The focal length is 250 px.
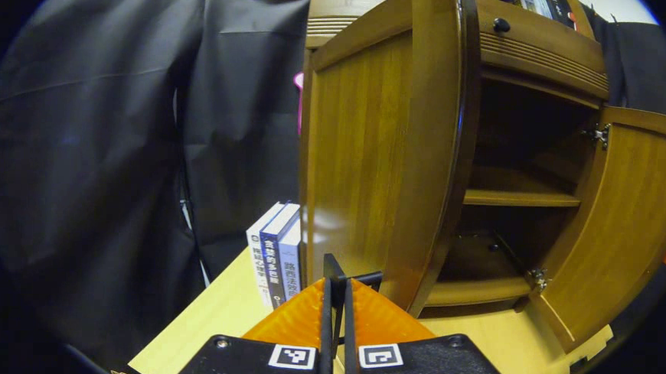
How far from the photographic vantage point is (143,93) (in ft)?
1.271

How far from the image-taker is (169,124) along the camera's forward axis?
0.488 meters

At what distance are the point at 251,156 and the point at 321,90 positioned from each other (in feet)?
1.485

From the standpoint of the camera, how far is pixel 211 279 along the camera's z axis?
750 millimetres

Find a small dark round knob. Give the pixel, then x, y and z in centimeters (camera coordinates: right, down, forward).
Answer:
(501, 26), at (22.4, -23.7, 19.7)

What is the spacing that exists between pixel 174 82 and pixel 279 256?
0.519 meters

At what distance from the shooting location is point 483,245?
0.639 m

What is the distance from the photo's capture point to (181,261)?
0.632 metres

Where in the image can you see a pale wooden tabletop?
(208,326)

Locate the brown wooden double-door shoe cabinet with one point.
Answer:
(523, 54)

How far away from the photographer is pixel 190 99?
0.516 m

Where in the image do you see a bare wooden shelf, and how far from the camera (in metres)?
(520,198), 0.326 metres

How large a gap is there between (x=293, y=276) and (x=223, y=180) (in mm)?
374

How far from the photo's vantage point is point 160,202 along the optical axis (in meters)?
0.527

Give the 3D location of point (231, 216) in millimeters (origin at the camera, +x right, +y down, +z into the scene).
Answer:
(-310, 105, 701)

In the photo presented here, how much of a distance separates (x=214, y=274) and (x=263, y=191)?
1.296 feet

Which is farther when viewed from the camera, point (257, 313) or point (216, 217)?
point (216, 217)

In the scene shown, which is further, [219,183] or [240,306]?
[219,183]

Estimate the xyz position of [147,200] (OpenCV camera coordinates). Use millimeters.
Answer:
(-463, 50, 483)

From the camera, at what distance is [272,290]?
1.588 ft
